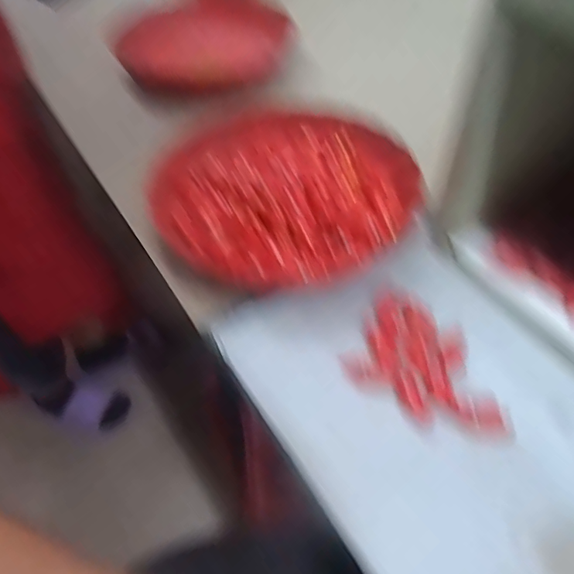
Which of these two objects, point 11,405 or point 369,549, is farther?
point 11,405

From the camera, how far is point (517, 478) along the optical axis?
0.327 meters

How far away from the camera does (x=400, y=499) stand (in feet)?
1.129

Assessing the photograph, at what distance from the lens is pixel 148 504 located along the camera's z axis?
984 mm

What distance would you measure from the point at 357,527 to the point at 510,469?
0.113 metres

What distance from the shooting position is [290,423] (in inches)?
14.53

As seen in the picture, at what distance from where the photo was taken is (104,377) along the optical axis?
1172 mm

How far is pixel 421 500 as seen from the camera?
34.1cm

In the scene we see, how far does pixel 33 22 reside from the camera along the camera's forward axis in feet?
2.070

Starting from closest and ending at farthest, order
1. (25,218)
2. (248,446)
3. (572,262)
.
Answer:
(572,262) < (25,218) < (248,446)

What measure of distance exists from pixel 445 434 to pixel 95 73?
67.5 centimetres

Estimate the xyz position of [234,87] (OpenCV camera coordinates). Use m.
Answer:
(-0.062, -0.236, 0.575)

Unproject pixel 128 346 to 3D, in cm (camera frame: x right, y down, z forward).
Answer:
(-38.5, 14.6, 118.8)

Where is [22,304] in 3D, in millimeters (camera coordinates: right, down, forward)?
(-403, 26, 742)

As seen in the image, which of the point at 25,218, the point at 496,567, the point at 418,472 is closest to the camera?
the point at 496,567

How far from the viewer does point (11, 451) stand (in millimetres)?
1113

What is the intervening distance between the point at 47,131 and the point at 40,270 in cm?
23.2

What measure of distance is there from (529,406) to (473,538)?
101 mm

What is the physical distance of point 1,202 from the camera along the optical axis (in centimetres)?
60.7

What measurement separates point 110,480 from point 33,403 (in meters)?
0.279

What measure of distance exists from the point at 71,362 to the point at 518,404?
106.4 centimetres

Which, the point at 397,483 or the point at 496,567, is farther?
the point at 397,483
